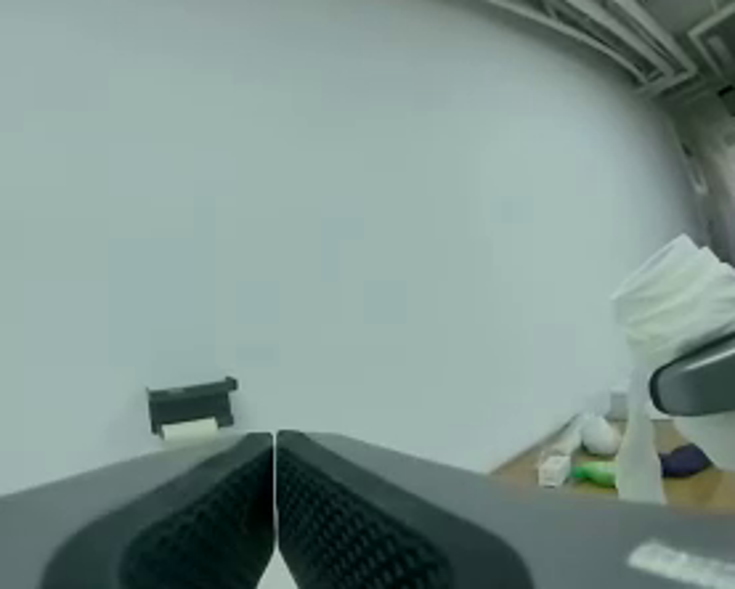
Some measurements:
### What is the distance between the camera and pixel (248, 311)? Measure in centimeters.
Approximately 85.2 centimeters.

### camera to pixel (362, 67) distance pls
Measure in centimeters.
I'd say 116.3 centimeters.

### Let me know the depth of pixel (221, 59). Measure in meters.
Roughly 0.890 meters.

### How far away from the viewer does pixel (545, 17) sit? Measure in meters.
1.789 meters.

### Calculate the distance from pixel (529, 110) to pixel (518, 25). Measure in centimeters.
It comes to 62.8 centimeters.

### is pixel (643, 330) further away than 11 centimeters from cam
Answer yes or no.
yes

